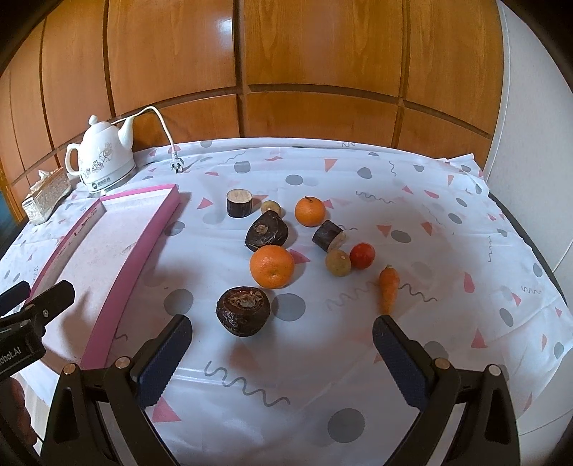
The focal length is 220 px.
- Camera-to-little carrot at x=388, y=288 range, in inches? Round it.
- ~8 inches
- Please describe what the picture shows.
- A robot gripper is positioned over a table with a patterned cloth, on which assorted fruit and vegetables, a pink-rimmed tray and a white kettle are arranged.
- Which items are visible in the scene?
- Kettle, tray, basket, fruit, vegetables, tablecloth, wooden panels, black gripper
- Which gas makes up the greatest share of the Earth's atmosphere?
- Nitrogen
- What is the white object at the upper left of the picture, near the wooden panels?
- A white electric kettle
